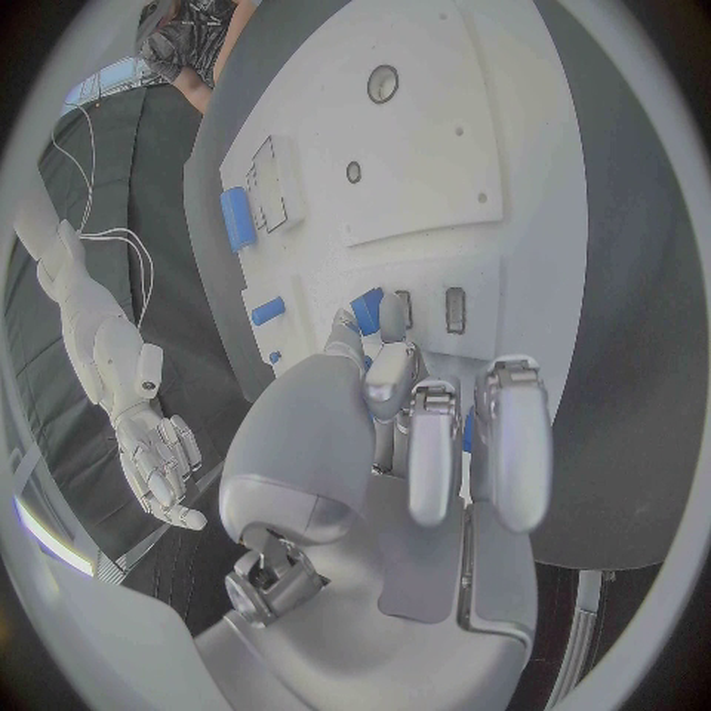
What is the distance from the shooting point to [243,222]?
0.651 ft

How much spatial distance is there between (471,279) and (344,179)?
100mm

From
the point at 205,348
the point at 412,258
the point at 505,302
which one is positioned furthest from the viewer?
the point at 205,348

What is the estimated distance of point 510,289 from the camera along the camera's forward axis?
3.65 inches

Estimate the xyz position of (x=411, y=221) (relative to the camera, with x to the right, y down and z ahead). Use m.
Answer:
(0.030, -0.065, 0.106)

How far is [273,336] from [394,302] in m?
0.198

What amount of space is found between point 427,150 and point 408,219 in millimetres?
35

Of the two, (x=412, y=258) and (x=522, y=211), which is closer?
(x=522, y=211)

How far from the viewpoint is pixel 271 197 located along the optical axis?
0.154m

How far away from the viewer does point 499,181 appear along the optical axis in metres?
0.069

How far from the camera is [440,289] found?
0.369 ft

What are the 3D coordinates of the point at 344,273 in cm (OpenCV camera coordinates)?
(-1.2, -5.6, 15.9)

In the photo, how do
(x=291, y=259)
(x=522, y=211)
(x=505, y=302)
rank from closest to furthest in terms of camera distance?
(x=522, y=211), (x=505, y=302), (x=291, y=259)

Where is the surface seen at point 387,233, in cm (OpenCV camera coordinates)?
(1.8, -6.4, 11.8)

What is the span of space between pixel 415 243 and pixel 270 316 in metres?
0.157

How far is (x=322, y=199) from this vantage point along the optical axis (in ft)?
0.467

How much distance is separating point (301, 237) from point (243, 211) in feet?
0.332

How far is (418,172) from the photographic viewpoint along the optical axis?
0.092 m

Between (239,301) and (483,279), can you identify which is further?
(239,301)

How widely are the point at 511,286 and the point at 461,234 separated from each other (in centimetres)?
3.7

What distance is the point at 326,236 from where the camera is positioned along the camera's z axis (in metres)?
0.156

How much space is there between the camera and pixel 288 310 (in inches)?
8.33

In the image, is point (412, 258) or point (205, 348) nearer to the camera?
point (412, 258)
